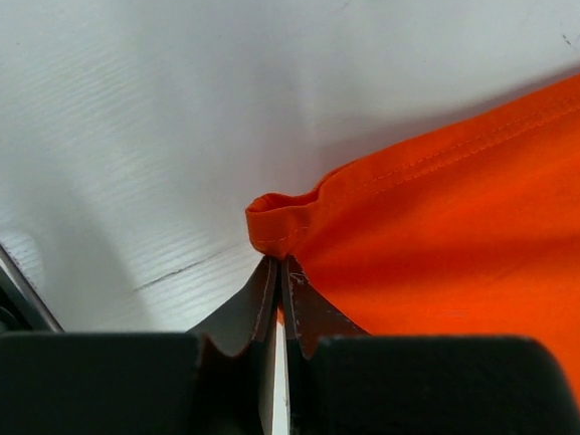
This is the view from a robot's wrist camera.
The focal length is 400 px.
Operator: Check whether point <427, 7> lies at a greater depth than point <103, 298>.
Robot: no
Operator: What's the distance from my viewpoint to point <121, 168>? [m] Leave out the unit.
Robot: 0.176
Operator: depth of point <359, 150>
[m] Leave out the unit.
Robot: 0.183
Operator: Estimate the real-world distance between point <204, 55> and point <103, 298>. [m] Leave out the unit.
Robot: 0.126
Operator: Checking: how far is point <204, 55> from my camera right now? [m] Leave out the unit.
Robot: 0.165
